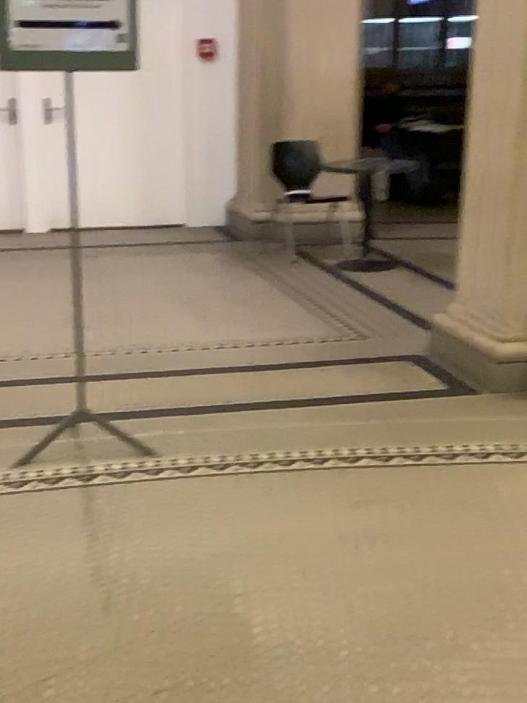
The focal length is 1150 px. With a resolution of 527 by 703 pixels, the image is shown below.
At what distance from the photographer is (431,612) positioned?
10.4 ft

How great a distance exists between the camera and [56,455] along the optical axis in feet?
14.2

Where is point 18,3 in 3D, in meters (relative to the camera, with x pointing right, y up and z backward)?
(-0.85, 1.20, -3.95)

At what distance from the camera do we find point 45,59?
4035mm

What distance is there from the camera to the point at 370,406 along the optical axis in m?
4.90

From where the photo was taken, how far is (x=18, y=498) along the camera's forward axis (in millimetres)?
3917

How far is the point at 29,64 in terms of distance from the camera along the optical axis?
4009 millimetres

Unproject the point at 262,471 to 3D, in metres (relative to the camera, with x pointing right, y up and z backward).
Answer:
(0.00, -0.44, -4.19)

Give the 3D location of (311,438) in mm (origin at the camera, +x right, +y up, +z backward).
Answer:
(188, -343, -4513)

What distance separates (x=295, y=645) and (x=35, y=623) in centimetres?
71

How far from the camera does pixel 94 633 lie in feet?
9.87

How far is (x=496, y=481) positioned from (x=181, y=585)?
4.48 ft

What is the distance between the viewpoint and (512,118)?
500 cm

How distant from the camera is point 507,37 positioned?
4.93 metres
